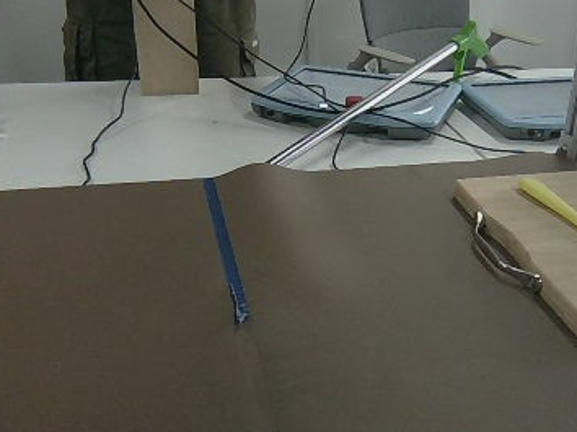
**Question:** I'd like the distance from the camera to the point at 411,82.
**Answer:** 49.2 in

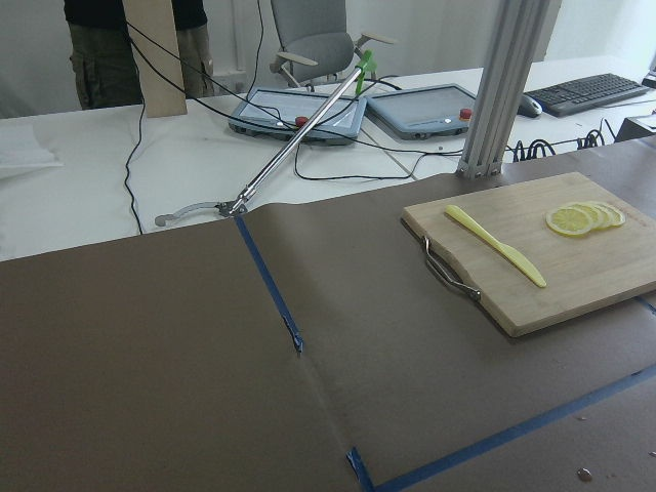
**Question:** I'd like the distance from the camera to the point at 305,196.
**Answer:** 35.3 in

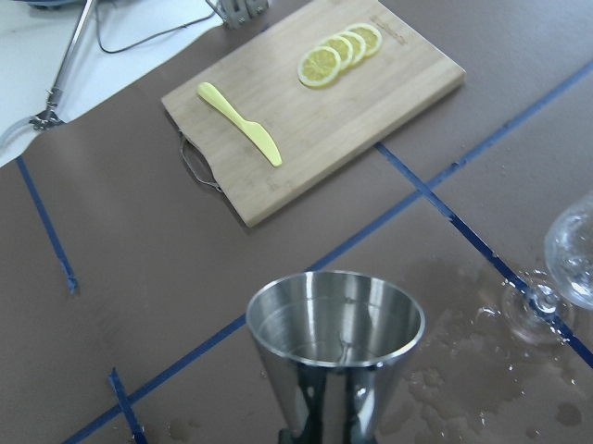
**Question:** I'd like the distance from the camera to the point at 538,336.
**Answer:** 16.0 in

